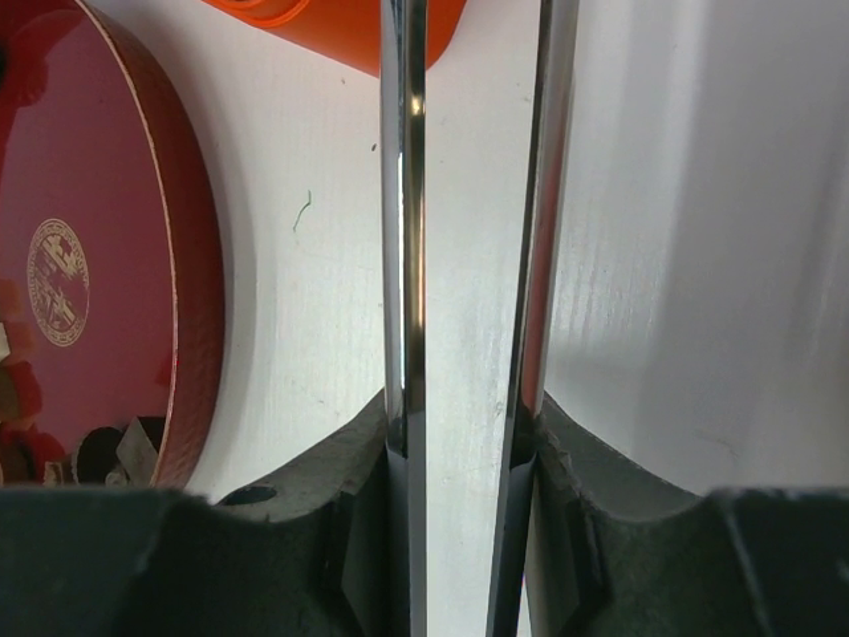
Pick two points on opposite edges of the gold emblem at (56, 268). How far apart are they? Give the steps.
True span ≈ 7.0 cm
Opposite edges: (52, 219), (64, 347)
Span in pixels = √((64 − 52)² + (347 − 219)²) = 129 px
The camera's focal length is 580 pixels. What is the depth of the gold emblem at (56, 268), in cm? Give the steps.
Depth = focal length × true span / span in pixels = 580 × 7.0 / 129 = 31.5 cm
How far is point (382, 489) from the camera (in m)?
0.09
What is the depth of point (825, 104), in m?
0.13
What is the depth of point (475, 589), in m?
0.19
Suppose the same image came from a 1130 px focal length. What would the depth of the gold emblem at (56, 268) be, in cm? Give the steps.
Depth = focal length × true span / span in pixels = 1130 × 7.0 / 129 = 61.3 cm
